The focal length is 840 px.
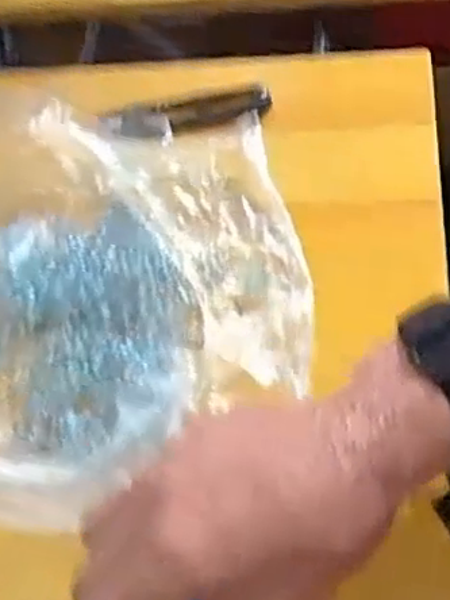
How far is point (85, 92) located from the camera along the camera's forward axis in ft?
1.591

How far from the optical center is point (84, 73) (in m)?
0.487

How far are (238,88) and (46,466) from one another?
229 mm

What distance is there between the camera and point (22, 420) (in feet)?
1.335

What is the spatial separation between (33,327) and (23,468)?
0.076 meters

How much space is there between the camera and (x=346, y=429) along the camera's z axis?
0.294 m

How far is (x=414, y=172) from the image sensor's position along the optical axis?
0.428 meters

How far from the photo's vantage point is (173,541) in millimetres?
285

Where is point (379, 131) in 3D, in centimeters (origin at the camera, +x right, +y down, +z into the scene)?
(8.4, -9.1, 44.2)

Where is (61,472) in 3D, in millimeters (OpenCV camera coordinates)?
(-66, 69, 376)

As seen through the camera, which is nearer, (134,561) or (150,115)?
(134,561)

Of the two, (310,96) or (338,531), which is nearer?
(338,531)

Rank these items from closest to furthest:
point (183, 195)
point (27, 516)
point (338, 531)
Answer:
point (338, 531)
point (27, 516)
point (183, 195)

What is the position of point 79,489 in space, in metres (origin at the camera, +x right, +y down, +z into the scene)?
(-0.058, 0.075, 0.370)

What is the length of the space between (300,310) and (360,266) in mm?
49

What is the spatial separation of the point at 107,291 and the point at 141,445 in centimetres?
8.0

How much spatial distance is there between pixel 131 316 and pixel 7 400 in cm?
6.7

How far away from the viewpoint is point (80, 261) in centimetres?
43.3

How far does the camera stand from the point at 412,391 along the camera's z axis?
286 mm

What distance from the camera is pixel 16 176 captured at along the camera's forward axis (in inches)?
18.50

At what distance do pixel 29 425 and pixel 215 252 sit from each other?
11.6cm

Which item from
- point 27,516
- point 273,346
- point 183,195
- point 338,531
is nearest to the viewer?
point 338,531
